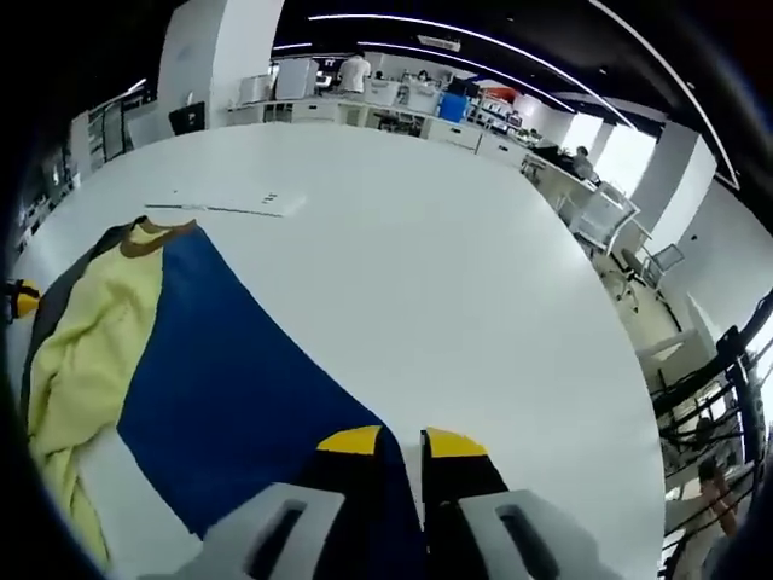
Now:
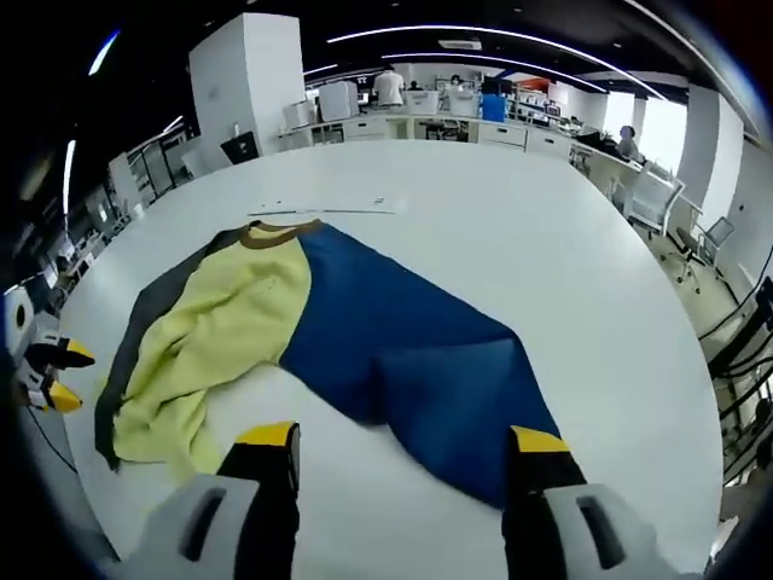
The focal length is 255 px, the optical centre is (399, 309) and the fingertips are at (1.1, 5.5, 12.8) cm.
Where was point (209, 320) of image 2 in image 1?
[72, 355]
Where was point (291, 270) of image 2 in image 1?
[143, 294]
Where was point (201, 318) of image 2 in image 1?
[68, 350]
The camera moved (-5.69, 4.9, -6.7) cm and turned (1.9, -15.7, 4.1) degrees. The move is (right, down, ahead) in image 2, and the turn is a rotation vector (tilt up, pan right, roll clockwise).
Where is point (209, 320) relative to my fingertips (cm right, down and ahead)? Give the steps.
Same point in image 1: (72, 355)
Lens distortion: too large to triangulate
Estimated depth ≈ 20.7 cm
Right of the camera ≈ -19.4 cm
Down from the camera ≈ 1.1 cm
From the fingertips = (right, down, depth) - fingertips = (-19.4, 1.1, 20.7) - (1.1, 5.5, 12.8) = (-20.5, -4.4, 7.9) cm
Is that point where the fingertips would close? no
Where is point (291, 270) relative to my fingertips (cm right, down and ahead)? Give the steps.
Same point in image 1: (143, 294)
Lens distortion: too large to triangulate
Estimated depth ≈ 24.8 cm
Right of the camera ≈ -11.3 cm
Down from the camera ≈ -4.2 cm
From the fingertips = (right, down, depth) - fingertips = (-11.3, -4.2, 24.8) - (1.1, 5.5, 12.8) = (-12.4, -9.7, 12.0) cm
Is that point where the fingertips would close? no
